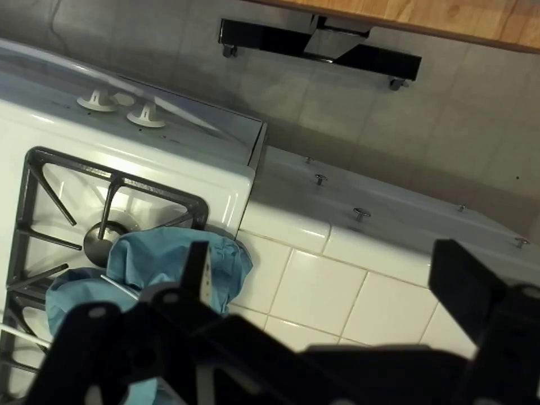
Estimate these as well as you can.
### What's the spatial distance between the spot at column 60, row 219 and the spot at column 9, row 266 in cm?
approx. 11.0 cm

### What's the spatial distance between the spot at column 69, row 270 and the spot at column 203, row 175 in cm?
approx. 22.2 cm

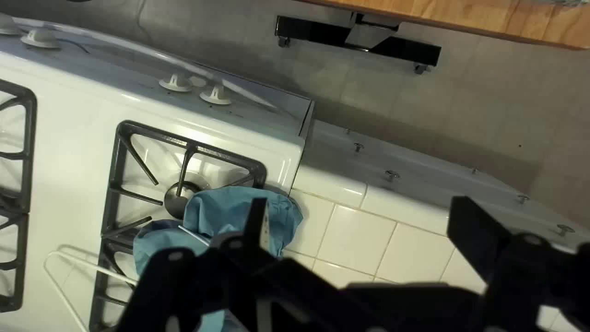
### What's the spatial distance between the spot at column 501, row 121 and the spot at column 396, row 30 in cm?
approx. 65.8 cm

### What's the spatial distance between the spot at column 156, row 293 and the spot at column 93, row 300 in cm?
approx. 72.5 cm

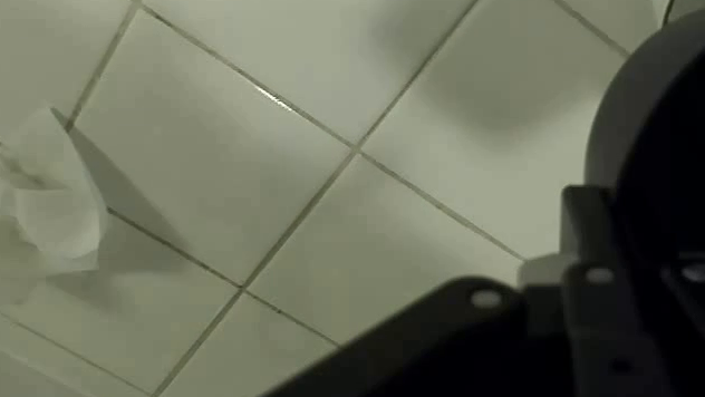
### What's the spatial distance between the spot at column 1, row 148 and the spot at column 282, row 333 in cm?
approx. 16.5 cm

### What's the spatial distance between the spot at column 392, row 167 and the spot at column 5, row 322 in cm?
approx. 25.4 cm

